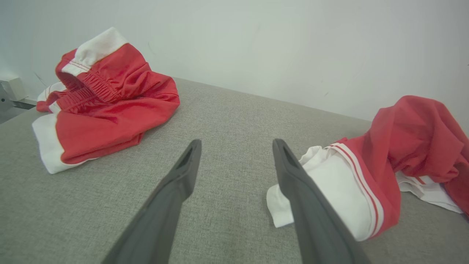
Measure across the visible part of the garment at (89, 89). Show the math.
Physical size ≈ 12.7 cm
Endpoints: (69, 52), (123, 148)
Size in the image = sqrt((123 - 69)^2 + (148 - 52)^2) = 110 px
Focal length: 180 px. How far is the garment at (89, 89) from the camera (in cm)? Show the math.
Depth = focal length * physical size / size in the image = 180 * 12.7 / 110 = 20.8 cm
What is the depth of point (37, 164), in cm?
18.2
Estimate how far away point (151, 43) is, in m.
0.544
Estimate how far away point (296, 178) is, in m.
0.078
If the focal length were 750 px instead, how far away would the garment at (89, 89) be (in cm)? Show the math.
Depth = focal length * physical size / size in the image = 750 * 12.7 / 110 = 86.6 cm
